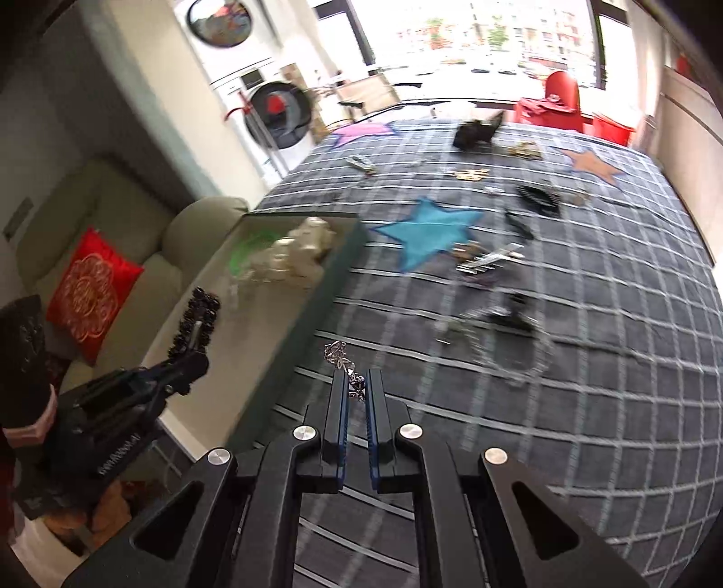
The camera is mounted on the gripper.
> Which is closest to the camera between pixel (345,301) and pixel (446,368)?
Pixel (446,368).
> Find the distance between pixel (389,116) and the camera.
Around 1.338 metres.
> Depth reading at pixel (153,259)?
Around 0.774 metres.
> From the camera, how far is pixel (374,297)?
Around 0.261 metres.
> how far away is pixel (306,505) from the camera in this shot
Around 0.170 metres.
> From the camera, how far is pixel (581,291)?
Around 0.192 metres.
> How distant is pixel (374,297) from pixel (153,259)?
Around 0.893 metres.
